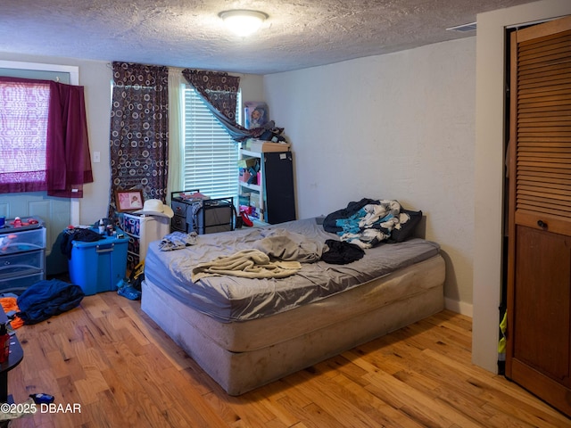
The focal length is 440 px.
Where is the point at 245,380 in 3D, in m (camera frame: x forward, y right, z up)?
(2.60, -0.24, -0.99)

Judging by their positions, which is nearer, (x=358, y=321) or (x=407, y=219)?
(x=358, y=321)

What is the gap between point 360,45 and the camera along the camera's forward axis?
378 centimetres

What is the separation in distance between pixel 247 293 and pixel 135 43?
2435 mm

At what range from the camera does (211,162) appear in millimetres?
5613

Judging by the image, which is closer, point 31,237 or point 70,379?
point 70,379

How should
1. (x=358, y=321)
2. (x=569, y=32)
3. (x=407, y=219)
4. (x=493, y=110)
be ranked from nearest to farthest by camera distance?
(x=569, y=32)
(x=493, y=110)
(x=358, y=321)
(x=407, y=219)

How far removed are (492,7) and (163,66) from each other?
354cm

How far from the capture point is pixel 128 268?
4797mm

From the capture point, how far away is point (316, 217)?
16.1 ft

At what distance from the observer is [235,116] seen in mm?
5582

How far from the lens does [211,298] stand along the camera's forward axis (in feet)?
8.72

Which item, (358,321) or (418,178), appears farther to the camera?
(418,178)

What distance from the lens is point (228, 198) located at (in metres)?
5.16

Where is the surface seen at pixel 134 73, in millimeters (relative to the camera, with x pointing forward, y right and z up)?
(4789, -1655, 1537)

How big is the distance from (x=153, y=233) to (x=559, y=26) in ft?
12.6

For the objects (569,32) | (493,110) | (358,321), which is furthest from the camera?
(358,321)

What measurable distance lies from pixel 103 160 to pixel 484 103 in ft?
12.6

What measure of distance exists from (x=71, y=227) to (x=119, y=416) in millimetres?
2614

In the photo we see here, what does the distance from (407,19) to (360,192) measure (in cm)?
198

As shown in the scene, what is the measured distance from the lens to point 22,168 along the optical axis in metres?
4.36

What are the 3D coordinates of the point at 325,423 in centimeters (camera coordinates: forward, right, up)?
(233, 21, -112)

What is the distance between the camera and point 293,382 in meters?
2.72
